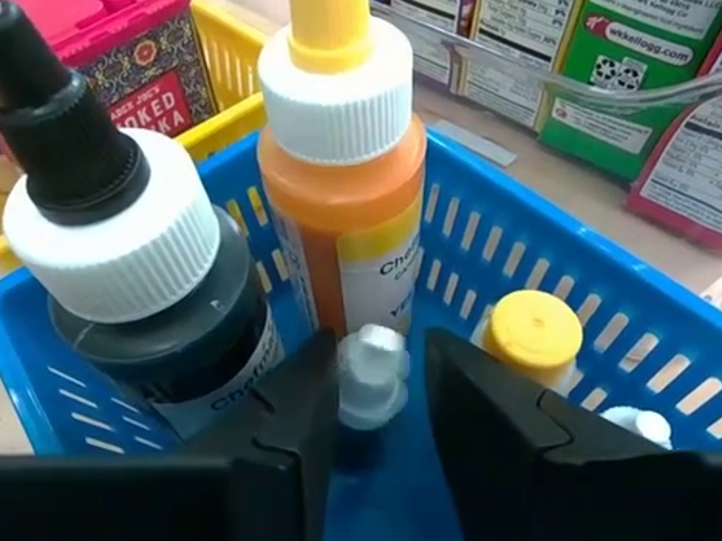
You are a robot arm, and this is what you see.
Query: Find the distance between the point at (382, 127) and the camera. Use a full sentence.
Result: The point at (382, 127) has a depth from the camera of 3.4 inches.
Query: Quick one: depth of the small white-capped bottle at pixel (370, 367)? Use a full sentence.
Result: By my estimate, the small white-capped bottle at pixel (370, 367) is 4.0 inches from the camera.
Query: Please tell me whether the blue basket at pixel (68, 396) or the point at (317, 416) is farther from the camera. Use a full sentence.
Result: Seen from the camera, of the blue basket at pixel (68, 396) and the point at (317, 416) the further one is the blue basket at pixel (68, 396).
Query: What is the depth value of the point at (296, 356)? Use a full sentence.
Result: Seen from the camera, the point at (296, 356) lies at a depth of 3.5 inches.
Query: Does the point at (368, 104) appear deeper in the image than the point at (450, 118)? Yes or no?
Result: no
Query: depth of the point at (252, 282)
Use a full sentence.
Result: Measured from the camera, the point at (252, 282) is 3.4 inches away.
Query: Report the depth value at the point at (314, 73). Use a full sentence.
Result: The range from the camera to the point at (314, 73) is 3.3 inches.
